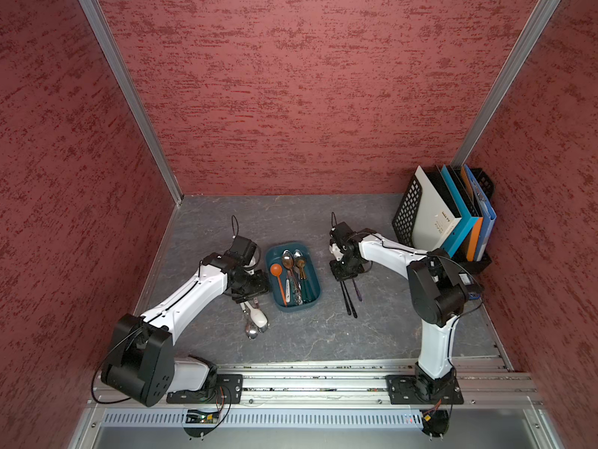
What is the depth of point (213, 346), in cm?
83.2
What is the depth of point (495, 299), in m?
0.908
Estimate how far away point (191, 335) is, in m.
0.848
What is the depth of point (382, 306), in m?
0.916
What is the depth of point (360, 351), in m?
0.824
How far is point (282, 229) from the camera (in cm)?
112.2
